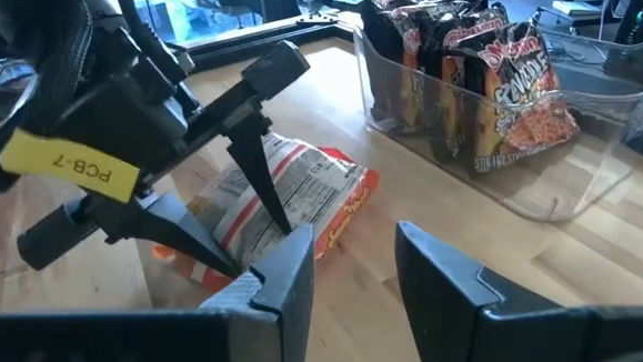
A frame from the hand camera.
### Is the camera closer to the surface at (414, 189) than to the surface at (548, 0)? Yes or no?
yes

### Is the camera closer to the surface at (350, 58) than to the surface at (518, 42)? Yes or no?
no

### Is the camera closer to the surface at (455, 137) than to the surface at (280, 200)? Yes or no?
no

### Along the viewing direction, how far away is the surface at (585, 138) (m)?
0.347

